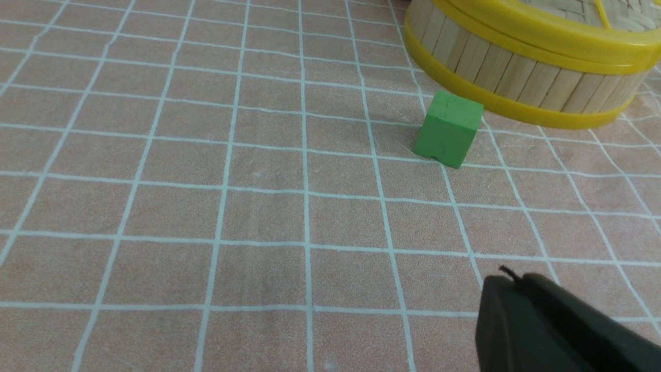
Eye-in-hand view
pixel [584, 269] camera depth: 28cm
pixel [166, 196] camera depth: 26cm
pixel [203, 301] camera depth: 22cm
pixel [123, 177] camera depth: 27cm
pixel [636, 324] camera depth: 26cm
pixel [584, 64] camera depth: 34cm
